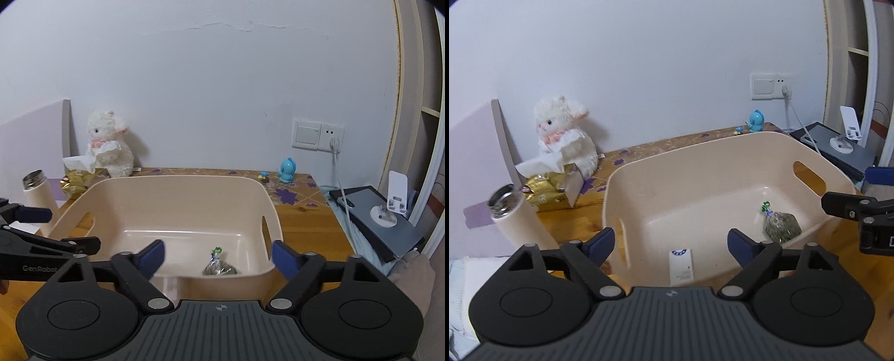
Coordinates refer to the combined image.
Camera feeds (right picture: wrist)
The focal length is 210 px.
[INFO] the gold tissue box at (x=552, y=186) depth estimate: 411 millimetres.
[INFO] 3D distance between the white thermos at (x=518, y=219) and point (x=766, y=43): 763 millimetres.
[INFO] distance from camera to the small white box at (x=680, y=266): 279 millimetres.
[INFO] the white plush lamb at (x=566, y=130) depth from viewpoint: 454 millimetres.
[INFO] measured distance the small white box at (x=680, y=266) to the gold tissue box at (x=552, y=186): 331 millimetres.
